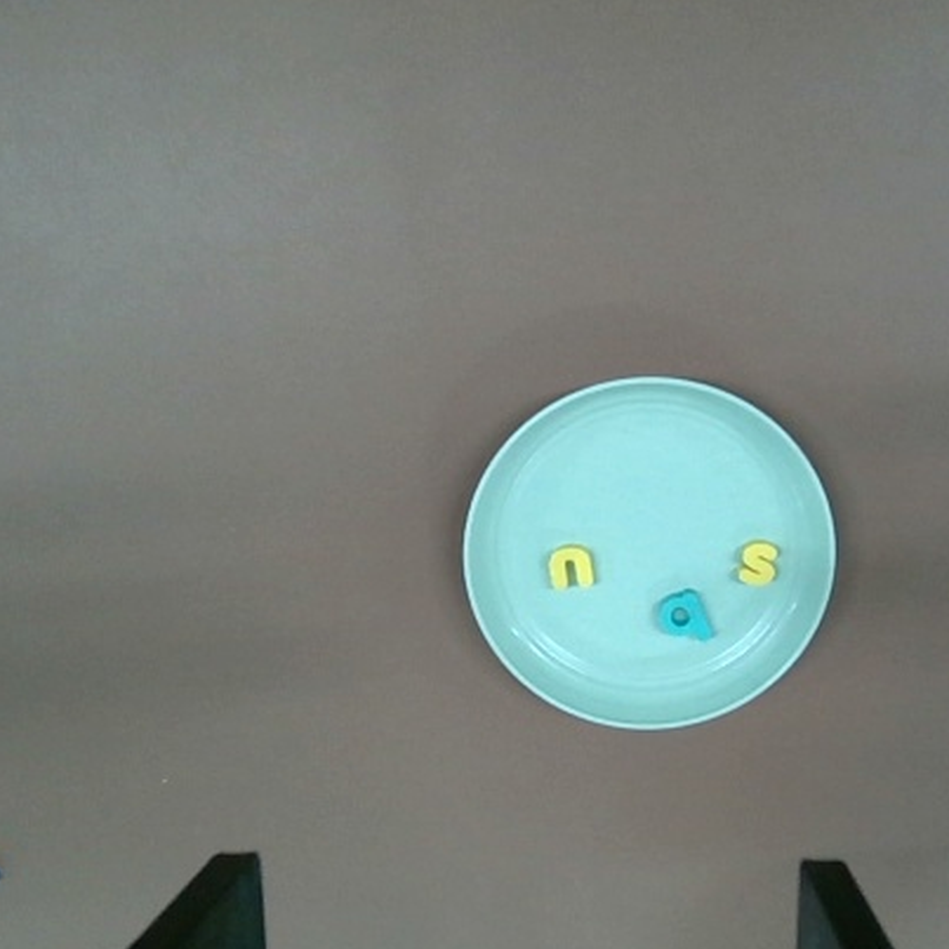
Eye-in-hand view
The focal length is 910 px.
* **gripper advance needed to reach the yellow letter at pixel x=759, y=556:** 34.1 cm
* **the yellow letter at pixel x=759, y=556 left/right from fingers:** 10.2 cm to the right
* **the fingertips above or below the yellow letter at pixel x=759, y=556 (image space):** below
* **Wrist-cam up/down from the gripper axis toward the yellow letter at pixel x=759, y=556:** up
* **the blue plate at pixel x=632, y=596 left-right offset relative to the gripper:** 3.3 cm to the right
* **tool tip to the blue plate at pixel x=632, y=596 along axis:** 35.4 cm
